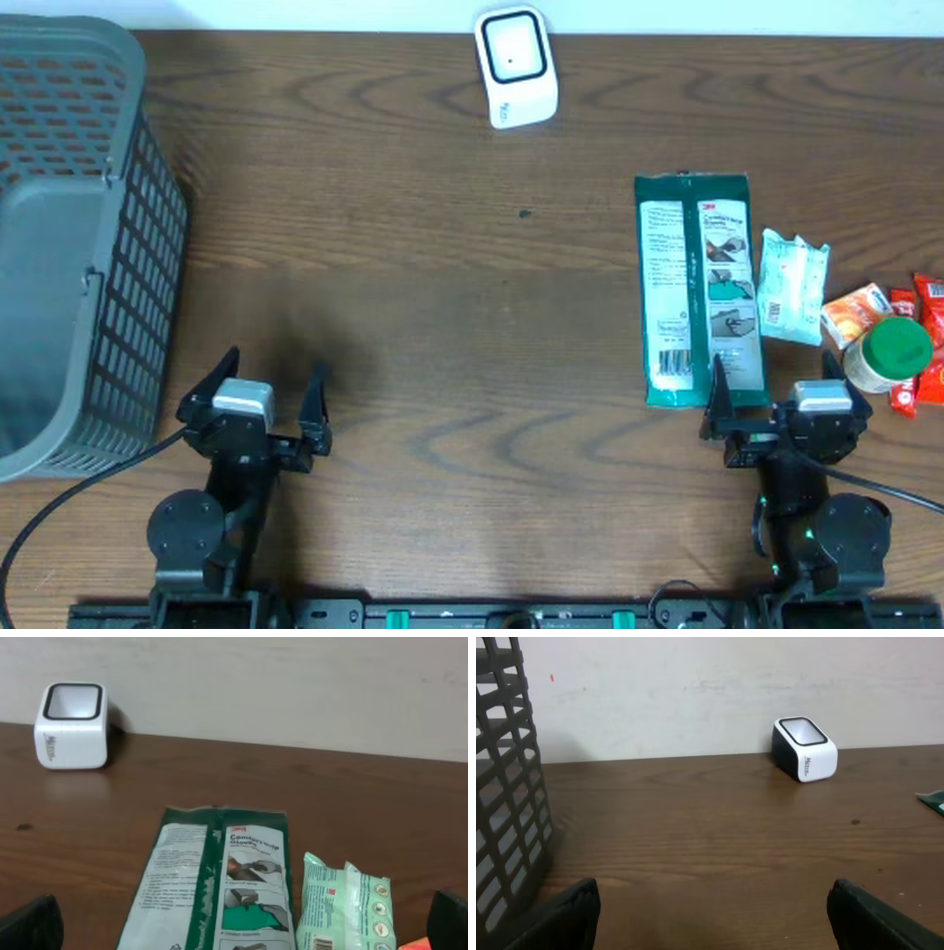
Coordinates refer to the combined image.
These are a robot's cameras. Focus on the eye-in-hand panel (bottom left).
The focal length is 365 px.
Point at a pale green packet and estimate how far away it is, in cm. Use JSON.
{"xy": [346, 923], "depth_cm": 28.4}
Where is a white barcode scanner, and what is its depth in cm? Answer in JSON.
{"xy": [73, 726], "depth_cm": 45.8}
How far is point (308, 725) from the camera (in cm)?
60.1
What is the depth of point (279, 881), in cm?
31.8
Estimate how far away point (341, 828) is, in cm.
42.8
